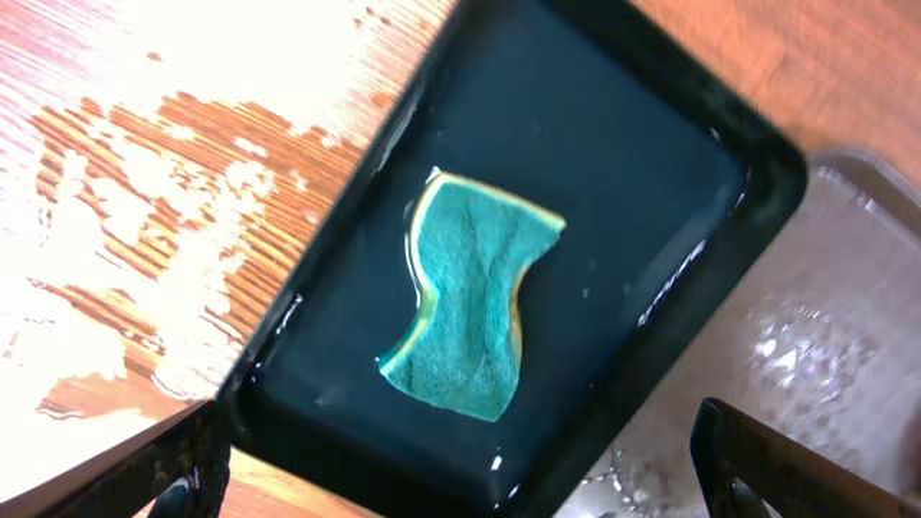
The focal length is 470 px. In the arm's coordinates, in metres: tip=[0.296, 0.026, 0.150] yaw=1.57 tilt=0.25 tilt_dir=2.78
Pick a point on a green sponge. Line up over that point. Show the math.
Green sponge: pixel (481, 232)
Going straight down, the gripper lands at: (434, 271)
Offset right in the image ≈ 0.023 m
Offset up in the image ≈ 0.018 m
Image right, in the arm's axes = (cos(yaw), sin(yaw)) = (cos(1.57), sin(1.57)) = (0.001, 1.000)
Image up, in the arm's axes = (-sin(yaw), cos(yaw)) = (-1.000, 0.001)
Move = offset right * image right + offset up * image up = 0.023 * (0.001, 1.000) + 0.018 * (-1.000, 0.001) = (-0.018, 0.023) m
New position = tip + move = (0.296, 0.026) + (-0.018, 0.023) = (0.278, 0.049) m
Length of the move = sqrt((-0.018)^2 + 0.023^2) = 0.029 m
Already lined up (within 0.02 m)? 0.029 >= 0.02, so no
